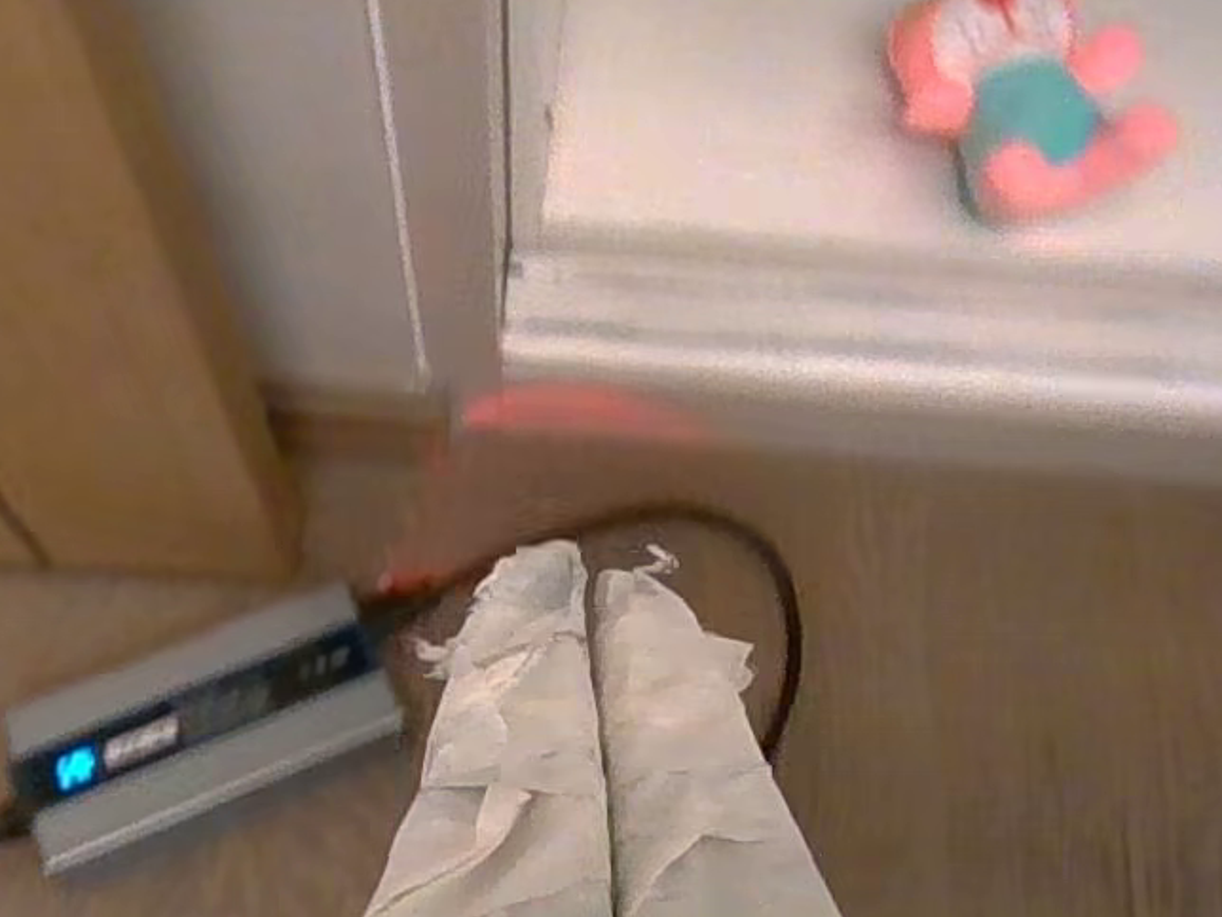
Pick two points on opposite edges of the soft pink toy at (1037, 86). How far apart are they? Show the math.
True size ≈ 12.6 cm
Edge pixels: (933, 134), (1137, 41)
Size in pixels = √((1137 − 933)² + (134 − 41)²) = 224 px
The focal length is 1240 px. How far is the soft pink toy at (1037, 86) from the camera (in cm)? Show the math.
Distance = focal length × true size ÷ size in pixels = 1240 × 12.6 ÷ 224 = 69.8 cm
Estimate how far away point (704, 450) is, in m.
0.795
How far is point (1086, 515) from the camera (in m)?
0.768
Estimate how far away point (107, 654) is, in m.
0.760
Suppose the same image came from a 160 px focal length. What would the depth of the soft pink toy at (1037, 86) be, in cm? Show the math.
Distance = focal length × true size ÷ size in pixels = 160 × 12.6 ÷ 224 = 9.0 cm
